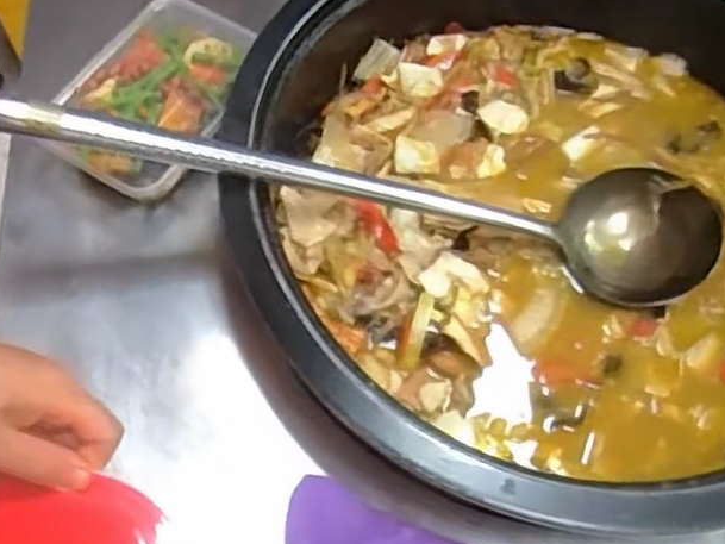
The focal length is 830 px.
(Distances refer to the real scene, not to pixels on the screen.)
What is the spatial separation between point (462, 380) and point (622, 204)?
0.652 ft

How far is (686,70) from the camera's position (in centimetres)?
72.7

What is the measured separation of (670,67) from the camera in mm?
728

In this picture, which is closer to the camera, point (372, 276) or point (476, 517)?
point (476, 517)

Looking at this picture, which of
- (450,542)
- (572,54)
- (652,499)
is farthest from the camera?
(572,54)

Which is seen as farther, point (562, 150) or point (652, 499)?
point (562, 150)

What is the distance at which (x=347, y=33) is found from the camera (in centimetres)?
70.7

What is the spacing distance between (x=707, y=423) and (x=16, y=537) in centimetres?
45.9

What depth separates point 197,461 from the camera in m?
0.539

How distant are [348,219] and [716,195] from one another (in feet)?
0.971

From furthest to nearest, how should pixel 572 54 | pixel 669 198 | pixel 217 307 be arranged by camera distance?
pixel 572 54 → pixel 669 198 → pixel 217 307

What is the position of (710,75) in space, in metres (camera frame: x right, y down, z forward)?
(0.299, -0.169, 0.719)

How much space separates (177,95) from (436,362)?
27.6cm

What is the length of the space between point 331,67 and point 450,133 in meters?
0.120

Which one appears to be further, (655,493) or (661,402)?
(661,402)

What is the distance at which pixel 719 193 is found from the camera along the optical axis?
669 millimetres

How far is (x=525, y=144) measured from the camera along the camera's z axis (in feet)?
2.287

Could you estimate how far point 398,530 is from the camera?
505 mm

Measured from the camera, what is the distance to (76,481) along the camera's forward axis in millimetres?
455

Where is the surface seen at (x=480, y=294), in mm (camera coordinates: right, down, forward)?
(89, 17, 628)

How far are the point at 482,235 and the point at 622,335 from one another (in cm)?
12.7

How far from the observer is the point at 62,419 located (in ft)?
1.496

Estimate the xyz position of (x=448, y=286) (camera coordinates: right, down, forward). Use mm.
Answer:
(65, 11, 627)
